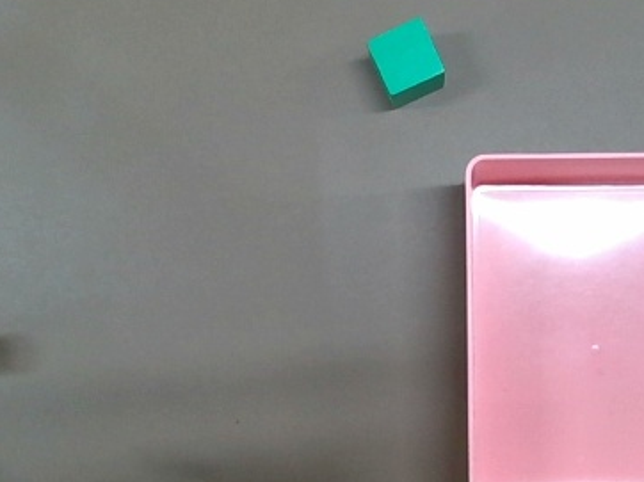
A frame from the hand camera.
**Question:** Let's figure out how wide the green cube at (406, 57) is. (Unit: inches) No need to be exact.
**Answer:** 2 inches

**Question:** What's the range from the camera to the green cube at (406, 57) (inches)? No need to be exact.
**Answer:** 22 inches

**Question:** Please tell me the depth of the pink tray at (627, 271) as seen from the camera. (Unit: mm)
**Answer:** 611 millimetres

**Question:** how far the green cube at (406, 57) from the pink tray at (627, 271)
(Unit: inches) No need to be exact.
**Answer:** 10 inches

